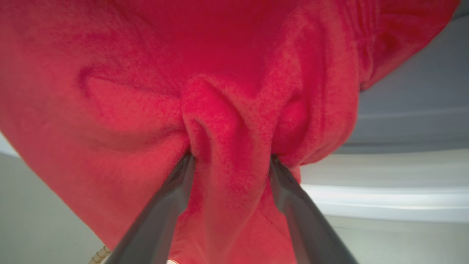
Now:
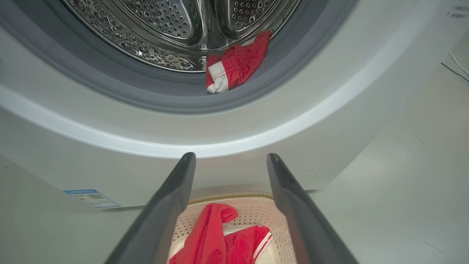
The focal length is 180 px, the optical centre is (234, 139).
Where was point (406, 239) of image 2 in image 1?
out of view
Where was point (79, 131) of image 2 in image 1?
out of view
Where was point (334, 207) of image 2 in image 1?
[366, 246]
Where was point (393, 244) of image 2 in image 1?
out of view
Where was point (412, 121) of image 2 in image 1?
out of view
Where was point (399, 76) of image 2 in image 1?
out of view
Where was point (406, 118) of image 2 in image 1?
out of view
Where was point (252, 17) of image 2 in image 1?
out of view
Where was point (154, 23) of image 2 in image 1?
out of view
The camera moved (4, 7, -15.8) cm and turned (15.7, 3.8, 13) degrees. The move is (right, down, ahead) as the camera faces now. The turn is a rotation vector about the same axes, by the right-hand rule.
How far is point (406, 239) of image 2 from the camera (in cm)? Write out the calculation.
In image 1: out of view, so can't triangulate
Depth by eye ≈ 45.5 cm
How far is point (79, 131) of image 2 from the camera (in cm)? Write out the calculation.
In image 1: out of view, so can't triangulate
Depth by eye ≈ 22.8 cm
